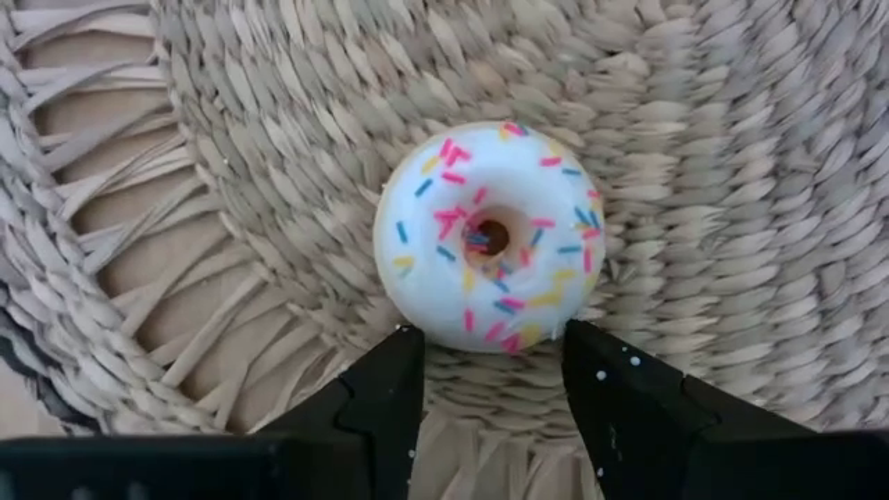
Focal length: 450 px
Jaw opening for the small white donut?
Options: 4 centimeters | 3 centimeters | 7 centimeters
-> 4 centimeters
